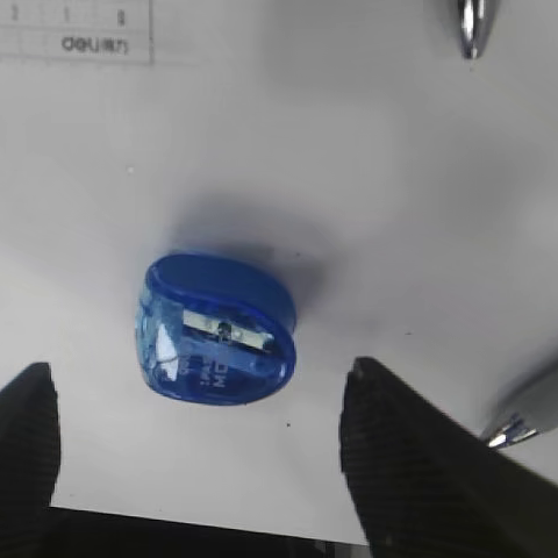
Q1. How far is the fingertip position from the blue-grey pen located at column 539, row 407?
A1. 9.1 cm from the fingertips.

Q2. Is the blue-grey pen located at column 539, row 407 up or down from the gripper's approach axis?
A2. It's down.

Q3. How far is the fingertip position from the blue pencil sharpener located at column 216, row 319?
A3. 1.7 cm from the fingertips.

